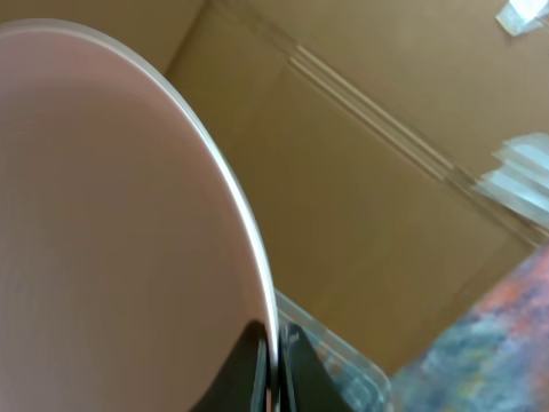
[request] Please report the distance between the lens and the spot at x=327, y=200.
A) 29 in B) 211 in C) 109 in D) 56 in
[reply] A
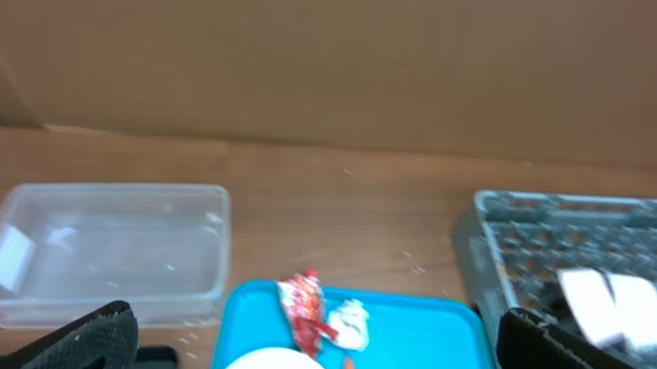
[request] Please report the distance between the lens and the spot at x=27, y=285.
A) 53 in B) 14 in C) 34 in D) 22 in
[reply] D
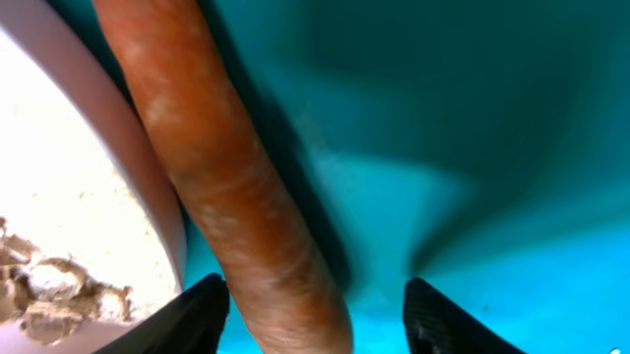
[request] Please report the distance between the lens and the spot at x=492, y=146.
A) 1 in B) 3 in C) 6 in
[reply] B
